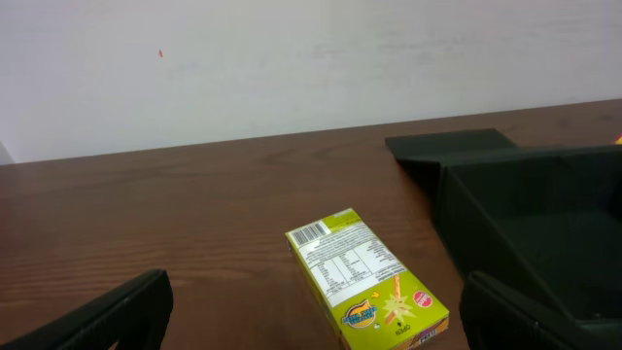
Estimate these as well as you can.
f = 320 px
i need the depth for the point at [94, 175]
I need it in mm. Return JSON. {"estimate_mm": 544}
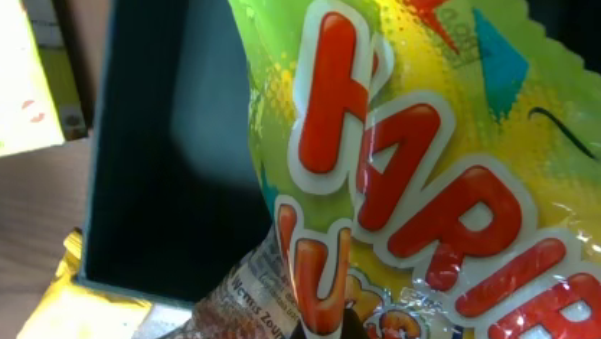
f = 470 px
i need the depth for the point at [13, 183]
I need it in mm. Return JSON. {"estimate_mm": 281}
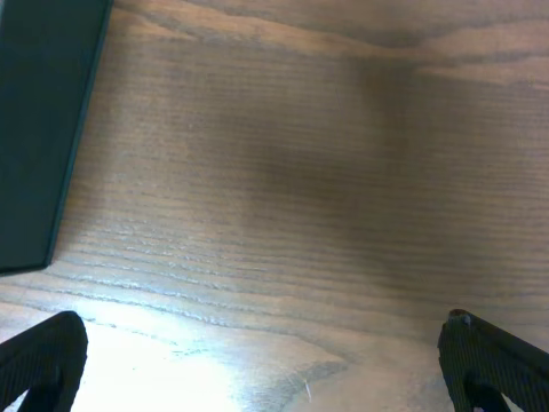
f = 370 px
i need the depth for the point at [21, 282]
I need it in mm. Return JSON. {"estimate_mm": 200}
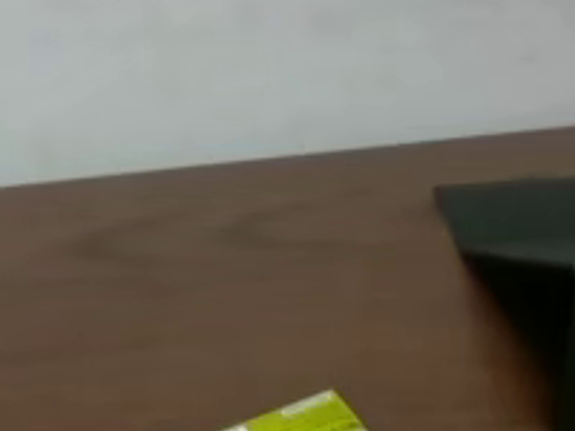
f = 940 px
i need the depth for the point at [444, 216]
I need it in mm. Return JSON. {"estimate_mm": 533}
